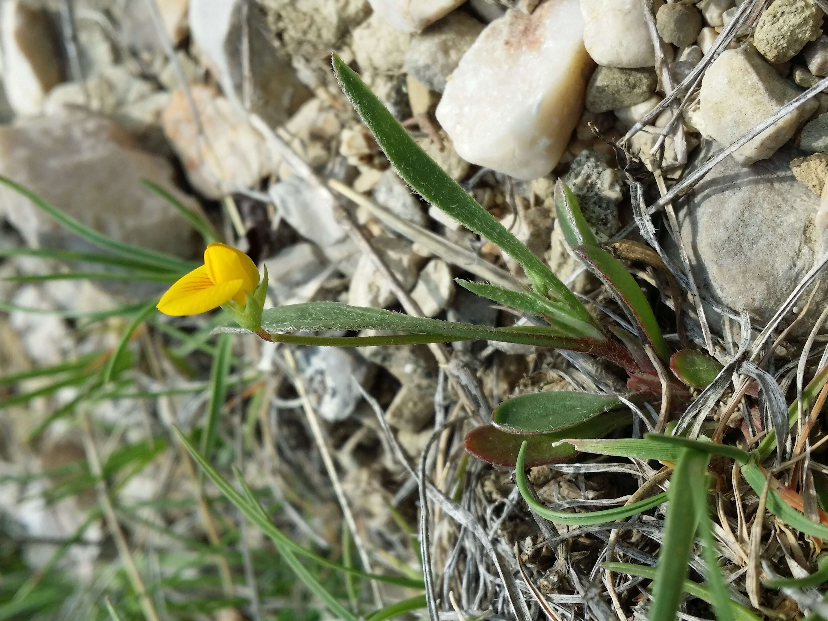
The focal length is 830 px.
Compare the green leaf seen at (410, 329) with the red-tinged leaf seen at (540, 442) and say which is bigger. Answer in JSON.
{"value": "green leaf"}
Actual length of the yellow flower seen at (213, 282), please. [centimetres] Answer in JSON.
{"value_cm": 1.1}
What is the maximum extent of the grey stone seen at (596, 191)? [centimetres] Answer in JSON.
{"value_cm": 1.1}
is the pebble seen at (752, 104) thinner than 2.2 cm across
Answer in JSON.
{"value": true}
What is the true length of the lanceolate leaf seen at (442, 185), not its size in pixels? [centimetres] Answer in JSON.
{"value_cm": 3.8}
